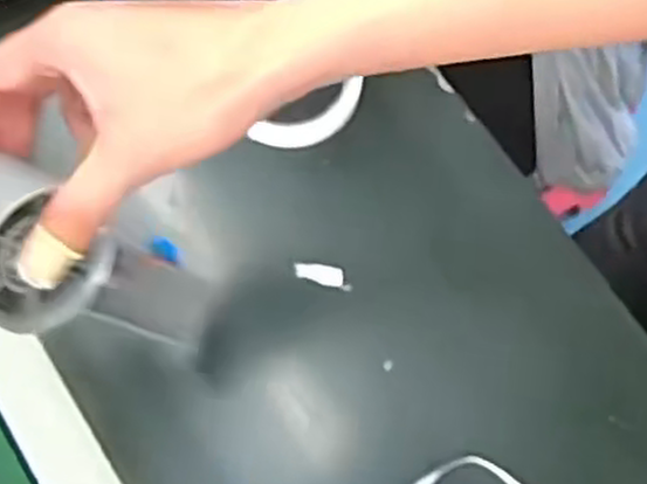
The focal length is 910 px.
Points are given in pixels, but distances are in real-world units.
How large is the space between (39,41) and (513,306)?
32.6 cm

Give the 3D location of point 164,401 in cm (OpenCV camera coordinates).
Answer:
(-9.3, 9.3, 54.0)

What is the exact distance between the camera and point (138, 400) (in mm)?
539

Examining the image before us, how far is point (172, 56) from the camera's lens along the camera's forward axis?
12.27 inches

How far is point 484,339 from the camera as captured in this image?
0.54m

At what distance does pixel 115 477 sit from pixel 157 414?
0.04 meters

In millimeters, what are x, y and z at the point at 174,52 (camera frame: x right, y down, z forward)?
(-51, -65, 312)

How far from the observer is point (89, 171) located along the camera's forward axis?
1.048ft

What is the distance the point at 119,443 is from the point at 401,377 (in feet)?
0.55

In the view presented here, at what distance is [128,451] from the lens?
0.53 metres

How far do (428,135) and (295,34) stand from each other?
25.1 centimetres

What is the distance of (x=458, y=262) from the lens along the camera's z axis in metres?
0.55

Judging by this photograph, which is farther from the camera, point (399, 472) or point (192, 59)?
point (399, 472)

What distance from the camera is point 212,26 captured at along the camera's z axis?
1.019ft

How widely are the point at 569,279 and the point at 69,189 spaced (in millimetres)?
330

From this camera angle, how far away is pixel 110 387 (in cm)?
53.7

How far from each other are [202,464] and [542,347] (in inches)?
8.29

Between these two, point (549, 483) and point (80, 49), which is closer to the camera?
point (80, 49)

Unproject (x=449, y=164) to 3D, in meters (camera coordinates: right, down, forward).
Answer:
(0.078, -0.048, 0.553)

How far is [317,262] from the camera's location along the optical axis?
560mm

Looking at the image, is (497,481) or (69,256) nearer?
(69,256)
